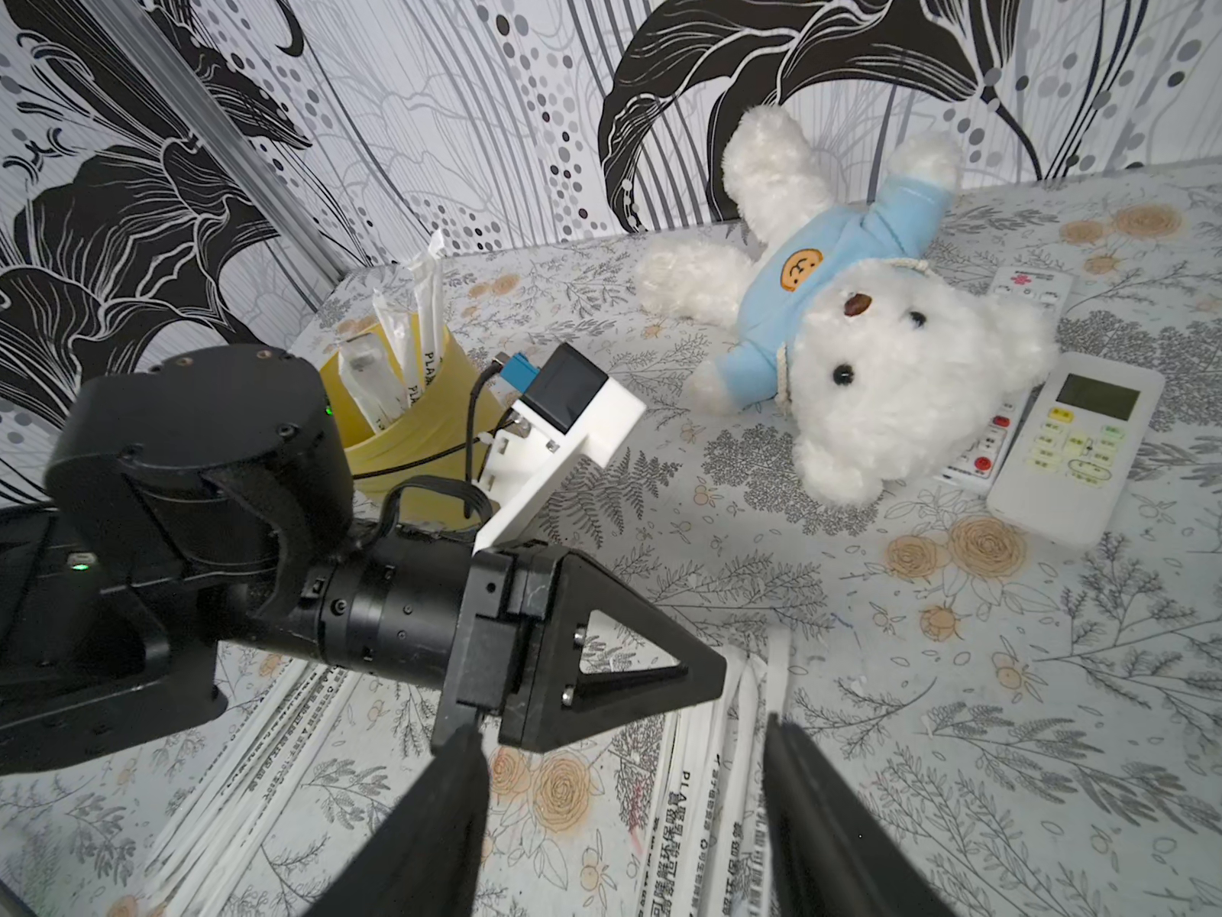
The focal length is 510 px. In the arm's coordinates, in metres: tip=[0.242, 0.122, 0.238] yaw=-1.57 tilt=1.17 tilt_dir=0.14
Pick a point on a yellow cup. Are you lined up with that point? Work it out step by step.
Yellow cup: at (449, 387)
Going straight down, the gripper lands at: (765, 853)
Error right in the image ≈ -0.141 m
Error up in the image ≈ 0.207 m
Image right, in the arm's axes = (cos(yaw), sin(yaw)) = (cos(-1.57), sin(-1.57)) = (0.001, -1.000)
Image up, in the arm's axes = (-sin(yaw), cos(yaw)) = (1.000, 0.001)
Move = error right × image right + error up × image up = -0.141 × (0.001, -1.000) + 0.207 × (1.000, 0.001) = (0.207, 0.141) m
New position = tip + move = (0.242, 0.122) + (0.207, 0.141) = (0.449, 0.263) m
Distance to move = √(0.207² + 0.141²) = 0.250 m
Lined up (within 0.02 m)? 0.250 ≥ 0.02, so no
